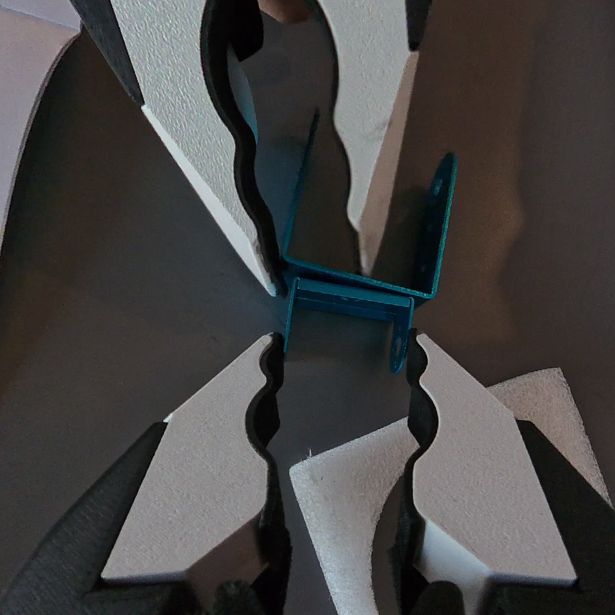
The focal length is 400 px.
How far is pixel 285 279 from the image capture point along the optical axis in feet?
0.500

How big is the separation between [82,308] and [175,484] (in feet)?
0.325

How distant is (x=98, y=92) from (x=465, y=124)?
15.0 centimetres

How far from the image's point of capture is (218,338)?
0.155 metres

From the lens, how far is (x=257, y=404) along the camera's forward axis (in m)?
0.098

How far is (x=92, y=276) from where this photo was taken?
0.157 metres

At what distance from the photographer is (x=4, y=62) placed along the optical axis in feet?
0.540

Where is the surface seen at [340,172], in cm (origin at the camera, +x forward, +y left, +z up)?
(18.0, -1.5, 5.4)

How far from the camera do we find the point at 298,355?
0.157 m

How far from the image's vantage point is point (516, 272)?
0.176 meters

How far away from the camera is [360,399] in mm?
154

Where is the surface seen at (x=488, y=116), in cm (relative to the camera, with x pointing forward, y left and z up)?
(19.5, -8.5, 8.5)

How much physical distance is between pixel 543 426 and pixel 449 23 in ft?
0.614

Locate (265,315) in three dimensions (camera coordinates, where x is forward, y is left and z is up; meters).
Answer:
(0.160, 0.015, -0.005)

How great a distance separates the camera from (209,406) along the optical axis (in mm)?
98

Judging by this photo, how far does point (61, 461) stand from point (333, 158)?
15.3 centimetres
